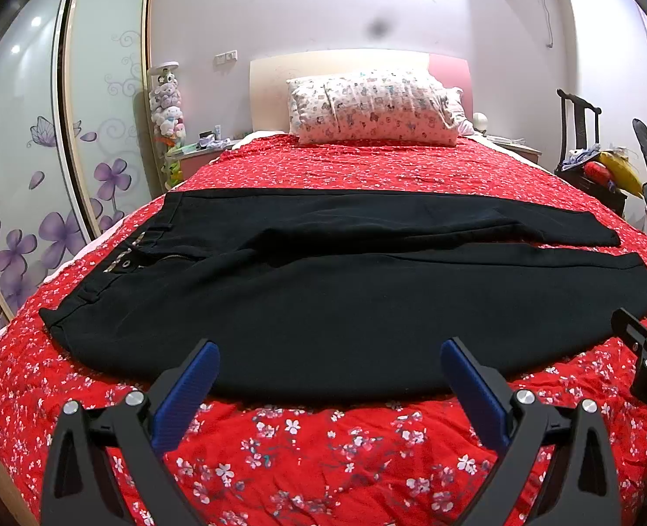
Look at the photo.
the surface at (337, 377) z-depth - 15 cm
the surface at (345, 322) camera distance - 20 cm
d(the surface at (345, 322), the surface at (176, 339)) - 13 cm
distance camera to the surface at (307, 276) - 26 cm
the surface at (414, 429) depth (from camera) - 11 cm
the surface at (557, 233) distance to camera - 30 cm
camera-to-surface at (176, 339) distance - 18 cm
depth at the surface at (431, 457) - 10 cm
